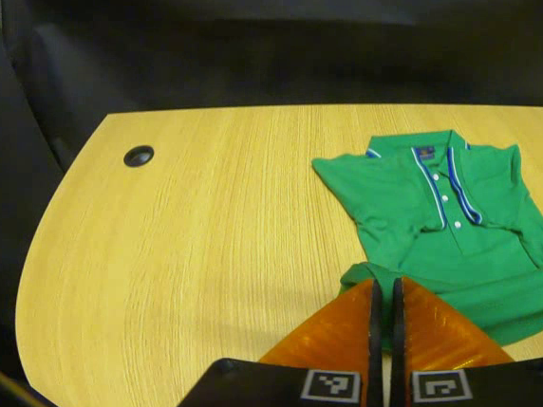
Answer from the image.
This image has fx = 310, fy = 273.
Comparing how far the surface at (403, 360) and the surface at (258, 231) are from the camera, the nearer is the surface at (403, 360).
Of the wooden table at (188, 241) and the surface at (385, 40), the lower depth value goes to the wooden table at (188, 241).
When the surface at (189, 310) and the surface at (337, 150) are compared by distance to the camera, the closer is the surface at (189, 310).
Comparing the surface at (504, 257) and the surface at (428, 145), the more distant object is the surface at (428, 145).
Between the surface at (428, 145) and the wooden table at (188, 241), the distance is 0.333 meters.
The surface at (337, 150) lies at a distance from the surface at (504, 257) of about 0.259 meters.
The surface at (403, 360) lies at a distance from the surface at (258, 231) of about 0.240 meters.
